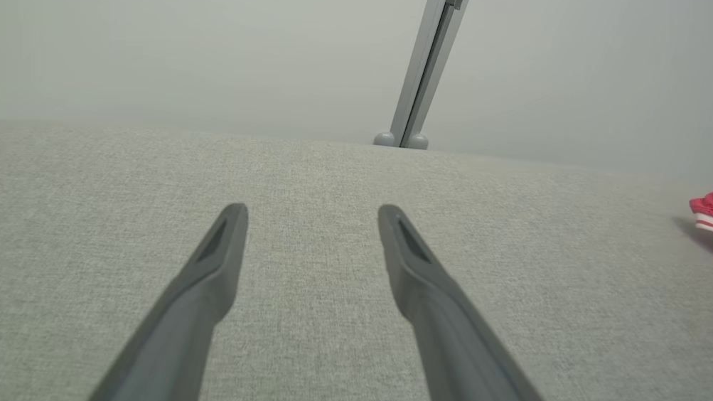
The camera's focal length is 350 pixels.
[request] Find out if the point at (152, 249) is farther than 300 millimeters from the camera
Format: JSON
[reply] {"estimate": false}
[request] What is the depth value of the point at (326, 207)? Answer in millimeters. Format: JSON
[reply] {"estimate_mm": 270}
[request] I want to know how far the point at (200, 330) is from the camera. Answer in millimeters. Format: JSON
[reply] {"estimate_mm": 70}
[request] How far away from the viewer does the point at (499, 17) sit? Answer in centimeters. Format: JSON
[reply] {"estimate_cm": 57.8}
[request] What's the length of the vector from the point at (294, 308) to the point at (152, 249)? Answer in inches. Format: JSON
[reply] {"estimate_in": 3.8}
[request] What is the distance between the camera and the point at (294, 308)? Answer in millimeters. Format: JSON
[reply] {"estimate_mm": 194}
